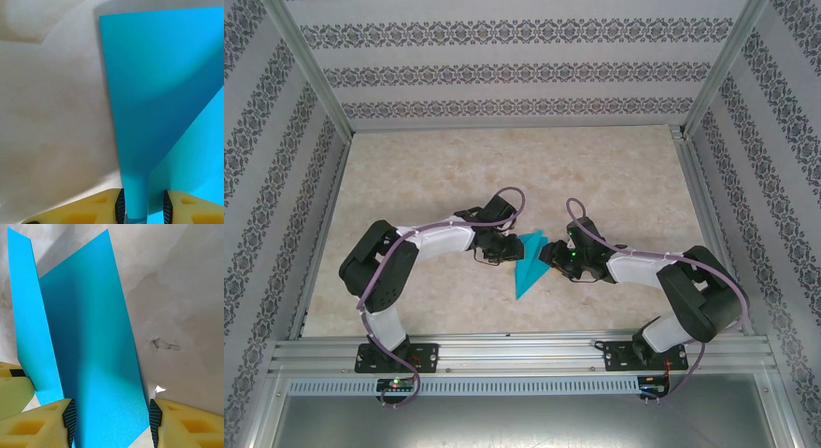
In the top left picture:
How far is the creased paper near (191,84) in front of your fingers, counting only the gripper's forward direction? About 14 millimeters.
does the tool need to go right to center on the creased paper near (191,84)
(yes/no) Yes.
